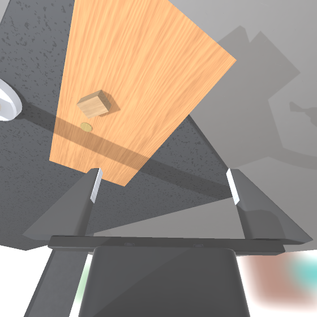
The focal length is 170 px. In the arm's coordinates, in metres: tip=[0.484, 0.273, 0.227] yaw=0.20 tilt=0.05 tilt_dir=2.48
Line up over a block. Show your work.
Block: pixel (94, 104)
Where the gripper would land: (168, 68)
Gap right in the image ≈ -0.124 m
Gap up in the image ≈ -0.049 m
Image right, in the arm's axes = (cos(yaw), sin(yaw)) = (cos(0.20), sin(0.20)) = (0.980, 0.199)
Image up, in the arm's axes = (-sin(yaw), cos(yaw)) = (-0.199, 0.980)
Move = gap right · image right + gap up · image up = -0.124 · (0.980, 0.199) + (-0.049) · (-0.199, 0.980) = (-0.112, -0.073) m
New position = tip + move = (0.484, 0.273) + (-0.112, -0.073) = (0.372, 0.200) m
Distance to move = √((-0.112)² + (-0.073)²) = 0.134 m
Already lined up (within 0.02 m)? 0.134 ≥ 0.02, so no
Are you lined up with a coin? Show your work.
Coin: pixel (86, 127)
Where the gripper would land: (168, 68)
Gap right in the image ≈ -0.169 m
Gap up in the image ≈ -0.113 m
Image right, in the arm's axes = (cos(yaw), sin(yaw)) = (cos(0.20), sin(0.20)) = (0.980, 0.199)
Image up, in the arm's axes = (-sin(yaw), cos(yaw)) = (-0.199, 0.980)
Move = gap right · image right + gap up · image up = -0.169 · (0.980, 0.199) + (-0.113) · (-0.199, 0.980) = (-0.143, -0.144) m
New position = tip + move = (0.484, 0.273) + (-0.143, -0.144) = (0.341, 0.129) m
Distance to move = √((-0.143)² + (-0.144)²) = 0.203 m
Lined up (within 0.02 m)? 0.203 ≥ 0.02, so no
